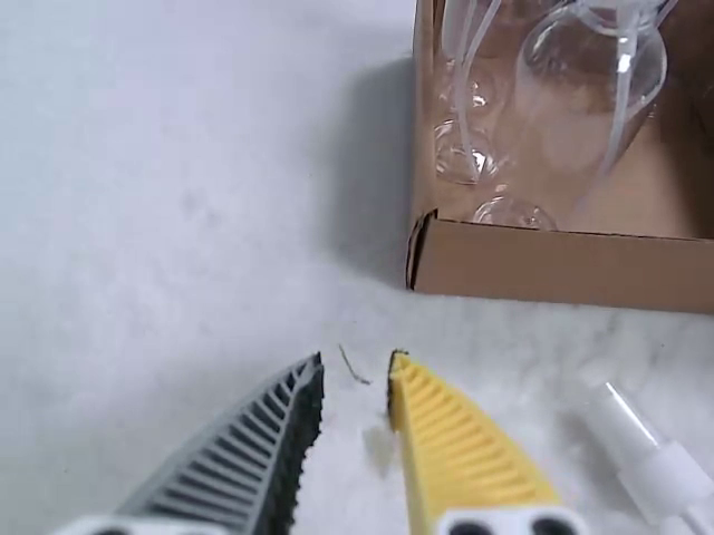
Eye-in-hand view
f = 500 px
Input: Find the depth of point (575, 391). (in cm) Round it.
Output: 18 cm.
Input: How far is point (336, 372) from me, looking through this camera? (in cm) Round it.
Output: 19 cm.
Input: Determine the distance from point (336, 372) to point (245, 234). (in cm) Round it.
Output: 7 cm.
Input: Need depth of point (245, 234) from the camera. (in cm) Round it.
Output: 22 cm.
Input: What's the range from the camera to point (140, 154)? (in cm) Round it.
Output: 24 cm.
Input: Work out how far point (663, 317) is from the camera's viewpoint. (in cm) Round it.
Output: 20 cm.
